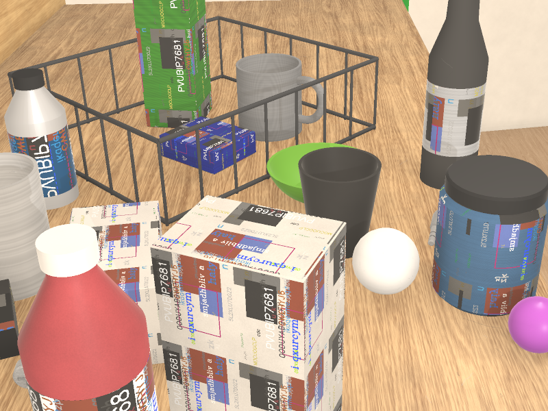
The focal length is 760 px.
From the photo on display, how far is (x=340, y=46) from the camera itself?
1.28 m

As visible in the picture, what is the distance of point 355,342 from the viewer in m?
0.60

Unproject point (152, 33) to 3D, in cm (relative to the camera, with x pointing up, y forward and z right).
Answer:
(21.1, 92.8, -14.9)

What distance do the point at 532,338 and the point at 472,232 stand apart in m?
0.09

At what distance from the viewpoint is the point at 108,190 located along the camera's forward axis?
0.82m

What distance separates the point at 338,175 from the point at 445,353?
0.699 feet

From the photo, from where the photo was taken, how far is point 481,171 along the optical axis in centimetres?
60.7

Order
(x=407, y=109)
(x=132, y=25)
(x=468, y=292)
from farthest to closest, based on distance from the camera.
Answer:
(x=132, y=25) → (x=407, y=109) → (x=468, y=292)

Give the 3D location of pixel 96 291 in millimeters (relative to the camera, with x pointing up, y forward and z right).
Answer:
(-44, 384, -90)

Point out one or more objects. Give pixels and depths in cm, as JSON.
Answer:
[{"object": "cup", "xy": [341, 194], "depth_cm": 65.9}, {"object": "mug", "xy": [271, 86], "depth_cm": 90.6}, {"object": "jar", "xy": [490, 233], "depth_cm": 57.9}, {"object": "bottle", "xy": [42, 136], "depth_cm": 76.3}]

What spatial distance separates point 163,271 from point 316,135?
1.784ft

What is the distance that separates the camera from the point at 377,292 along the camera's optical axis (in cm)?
63.9

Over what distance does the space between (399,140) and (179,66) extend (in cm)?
28.7

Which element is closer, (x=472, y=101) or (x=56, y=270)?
(x=56, y=270)

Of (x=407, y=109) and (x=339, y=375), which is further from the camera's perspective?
(x=407, y=109)

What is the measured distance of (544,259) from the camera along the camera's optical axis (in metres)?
2.23

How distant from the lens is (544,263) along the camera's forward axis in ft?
7.25

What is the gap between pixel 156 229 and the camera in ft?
2.02
